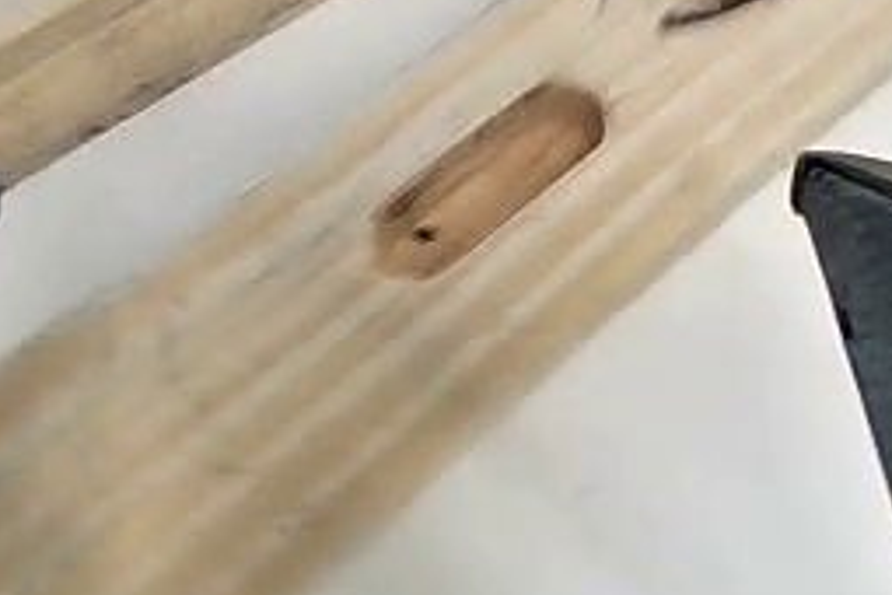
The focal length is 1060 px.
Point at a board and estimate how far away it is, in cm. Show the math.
Location: (173, 456)
Endpoints: (272, 186), (485, 424)
Size in pixels = sqrt((485 - 272)**2 + (424 - 186)**2) = 319 px
Physical size ~ 3.8 cm
Depth = focal length * physical size / size in pixels = 1060 * 3.8 / 319 = 12.6 cm
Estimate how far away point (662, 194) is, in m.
0.13
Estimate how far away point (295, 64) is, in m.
0.15
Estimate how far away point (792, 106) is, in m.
0.14
